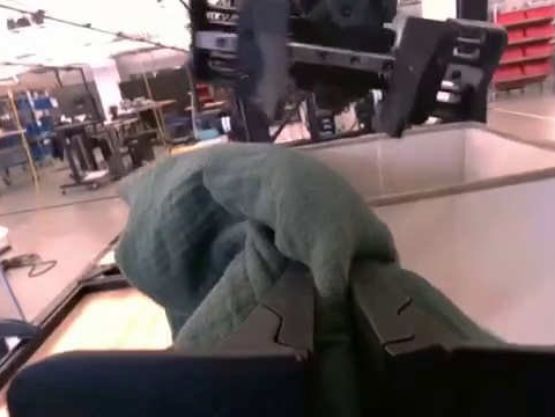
the green garment at (320, 261) vs pixel (441, 197) closest: The green garment at (320, 261).
pixel (32, 306) vs pixel (554, 334) closest: Pixel (554, 334).
pixel (256, 21) vs pixel (52, 338) closest: Pixel (256, 21).
pixel (385, 167) vs pixel (235, 61) closest: Pixel (235, 61).
